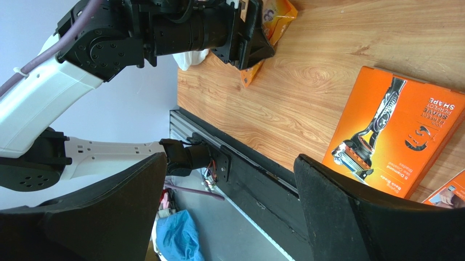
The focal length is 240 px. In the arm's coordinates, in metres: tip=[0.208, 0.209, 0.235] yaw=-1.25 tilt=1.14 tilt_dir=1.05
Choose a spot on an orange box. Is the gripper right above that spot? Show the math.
Orange box: at (446, 198)
Where the gripper would land: (379, 129)
Error right in the picture: about 0.062 m
Error up in the picture: about -0.058 m
Picture right, in the arm's axes = (cos(yaw), sin(yaw)) = (cos(-1.25), sin(-1.25)) = (0.315, -0.949)
Picture up, in the arm's axes = (-sin(yaw), cos(yaw)) = (0.949, 0.315)
Move = error right * picture right + error up * picture up = 0.062 * (0.315, -0.949) + (-0.058) * (0.949, 0.315) = (-0.036, -0.077) m
New position = tip + move = (0.208, 0.209) + (-0.036, -0.077) = (0.172, 0.132) m
Distance to move = sqrt((-0.036)^2 + (-0.077)^2) = 0.085 m
Lined up (within 0.02 m)? 0.085 >= 0.02, so no
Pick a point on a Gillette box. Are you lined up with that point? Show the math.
Gillette box: at (402, 116)
Where the gripper would land: (379, 129)
Error right in the picture: about 0.022 m
Error up in the picture: about 0.016 m
Picture right, in the arm's axes = (cos(yaw), sin(yaw)) = (cos(-1.25), sin(-1.25)) = (0.315, -0.949)
Picture up, in the arm's axes = (-sin(yaw), cos(yaw)) = (0.949, 0.315)
Move = error right * picture right + error up * picture up = 0.022 * (0.315, -0.949) + 0.016 * (0.949, 0.315) = (0.022, -0.016) m
New position = tip + move = (0.208, 0.209) + (0.022, -0.016) = (0.230, 0.193) m
Distance to move = sqrt(0.022^2 + (-0.016)^2) = 0.027 m
Lined up (within 0.02 m)? 0.027 >= 0.02, so no
